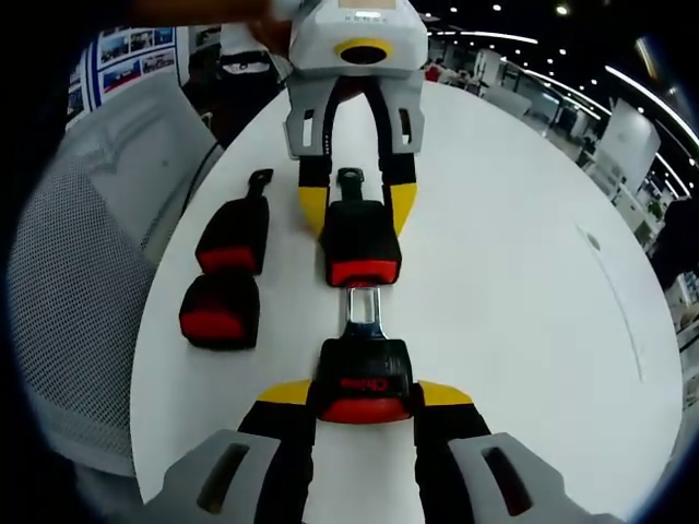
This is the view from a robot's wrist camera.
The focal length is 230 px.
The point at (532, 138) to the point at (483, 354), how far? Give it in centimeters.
About 93.9cm.
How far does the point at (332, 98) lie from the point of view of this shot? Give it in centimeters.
About 13.2cm.
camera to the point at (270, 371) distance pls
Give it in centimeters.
About 13.1cm.
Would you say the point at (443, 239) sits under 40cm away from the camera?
Yep.
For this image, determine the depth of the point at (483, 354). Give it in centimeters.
About 14.5cm.
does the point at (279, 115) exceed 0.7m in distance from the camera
Nope.
